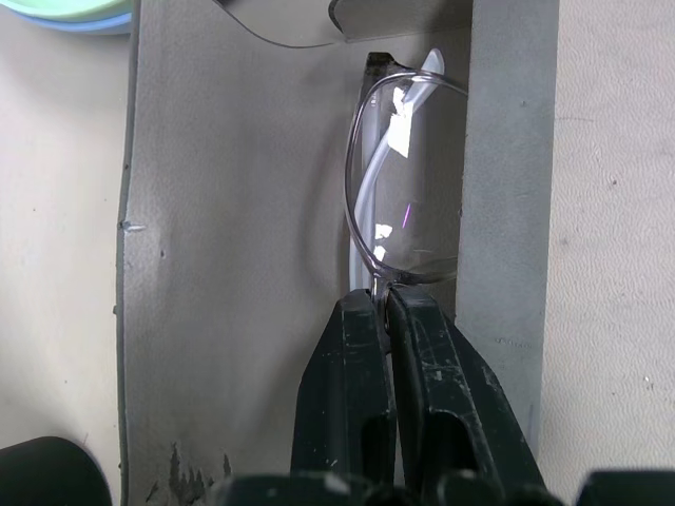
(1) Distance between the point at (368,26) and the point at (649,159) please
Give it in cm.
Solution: approx 9.5 centimeters
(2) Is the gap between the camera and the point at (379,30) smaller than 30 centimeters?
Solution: Yep.
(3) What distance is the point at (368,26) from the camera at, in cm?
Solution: 13.4 centimeters.
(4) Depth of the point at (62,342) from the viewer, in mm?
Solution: Approximately 177 millimeters.
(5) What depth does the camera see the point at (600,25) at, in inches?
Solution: Around 4.9 inches.
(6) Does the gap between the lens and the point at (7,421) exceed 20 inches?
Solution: Nope.
